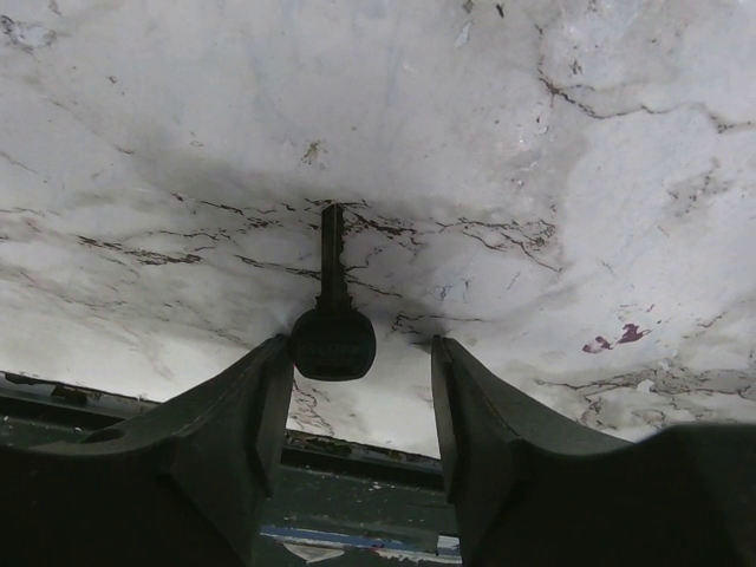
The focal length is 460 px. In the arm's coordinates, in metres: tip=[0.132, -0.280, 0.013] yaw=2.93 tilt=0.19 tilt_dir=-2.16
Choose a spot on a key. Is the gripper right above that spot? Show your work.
Key: pixel (332, 337)
Going straight down, the gripper lands at: (361, 347)
Offset right in the image: about -0.009 m
Offset up in the image: about 0.011 m
Image right, in the arm's axes = (cos(yaw), sin(yaw)) = (cos(2.93), sin(2.93)) = (-0.978, 0.210)
Image up, in the arm's axes = (-sin(yaw), cos(yaw)) = (-0.210, -0.978)
Move = offset right * image right + offset up * image up = -0.009 * (-0.978, 0.210) + 0.011 * (-0.210, -0.978) = (0.006, -0.013) m
Goal = tip + move = (0.132, -0.280) + (0.006, -0.013) = (0.138, -0.293) m
Length of the move = sqrt(0.006^2 + (-0.013)^2) = 0.014 m
Lined up (within 0.02 m)? 0.014 < 0.02, so yes
